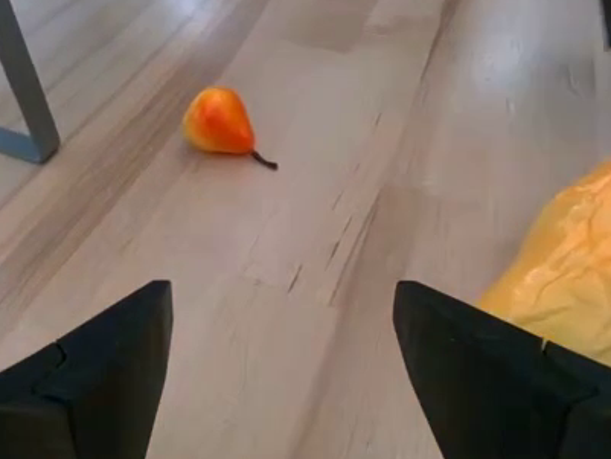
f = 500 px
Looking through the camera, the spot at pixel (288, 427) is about 16.5 centimeters away.
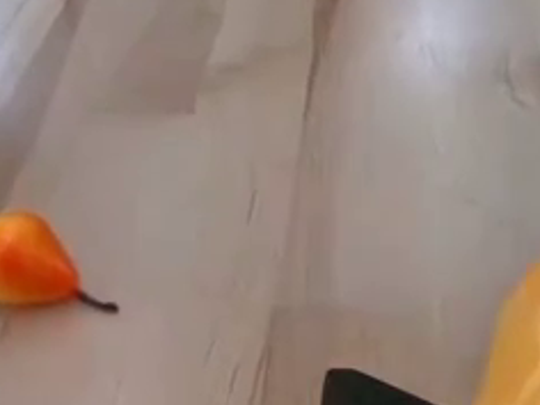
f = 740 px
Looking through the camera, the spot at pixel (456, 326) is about 23.6 centimeters away.
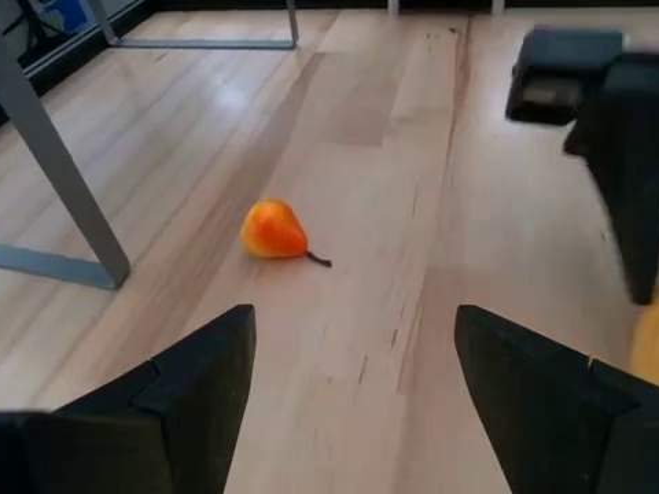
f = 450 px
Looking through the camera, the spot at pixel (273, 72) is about 41.3 centimeters away.
